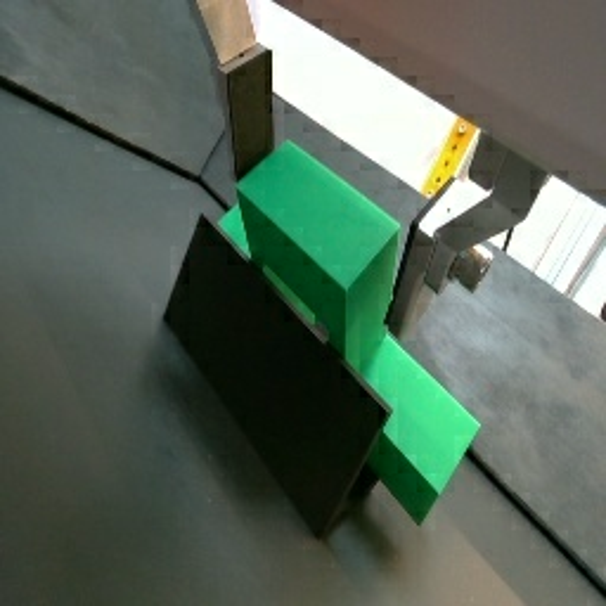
Using depth, how far is the spot at (240, 266) from the spot at (79, 410)? Answer in centimetres.
8.0 centimeters
Depth ordering question: the spot at (192, 429) in front of the spot at (72, 552) relative to the camera?
no
need distance the spot at (39, 422) to the spot at (72, 552)
Answer in centimetres.
3.7 centimeters
